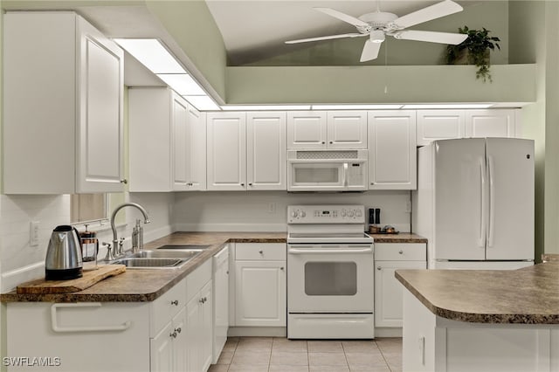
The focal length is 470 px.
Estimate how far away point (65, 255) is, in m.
2.100
